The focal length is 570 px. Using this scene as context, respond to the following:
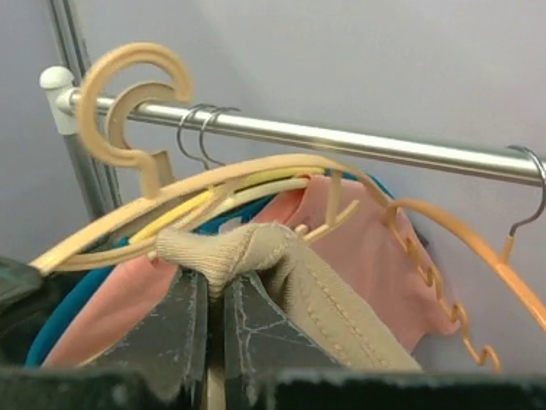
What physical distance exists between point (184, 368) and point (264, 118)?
1.189 feet

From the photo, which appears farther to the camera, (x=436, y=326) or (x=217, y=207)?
(x=436, y=326)

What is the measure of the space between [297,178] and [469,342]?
0.346m

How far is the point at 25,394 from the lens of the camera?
3.2 cm

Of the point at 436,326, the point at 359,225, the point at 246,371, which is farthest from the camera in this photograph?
the point at 436,326

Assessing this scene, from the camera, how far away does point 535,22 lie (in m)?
0.499

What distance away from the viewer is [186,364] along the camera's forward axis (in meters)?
0.076

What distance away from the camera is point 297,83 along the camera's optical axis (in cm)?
67.4

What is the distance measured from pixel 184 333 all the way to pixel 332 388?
0.058m

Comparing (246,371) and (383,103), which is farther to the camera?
(383,103)

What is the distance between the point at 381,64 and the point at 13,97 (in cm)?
57.6

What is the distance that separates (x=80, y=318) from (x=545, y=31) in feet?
1.512

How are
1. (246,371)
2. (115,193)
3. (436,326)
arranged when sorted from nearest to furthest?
(246,371) < (436,326) < (115,193)

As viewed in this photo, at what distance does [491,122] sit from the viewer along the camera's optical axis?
0.563m

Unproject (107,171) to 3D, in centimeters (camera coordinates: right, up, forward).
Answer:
(-30.5, 6.2, 102.0)

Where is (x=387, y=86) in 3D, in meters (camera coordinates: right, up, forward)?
(0.120, 0.126, 0.609)

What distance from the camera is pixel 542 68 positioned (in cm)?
51.3

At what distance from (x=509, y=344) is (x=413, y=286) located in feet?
0.470

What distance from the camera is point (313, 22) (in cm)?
62.0

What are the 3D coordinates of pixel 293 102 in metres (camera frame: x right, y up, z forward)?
(0.023, 0.125, 0.690)

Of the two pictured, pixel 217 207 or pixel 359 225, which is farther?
pixel 359 225

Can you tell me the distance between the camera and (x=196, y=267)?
12.3cm

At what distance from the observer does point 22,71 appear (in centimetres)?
85.1
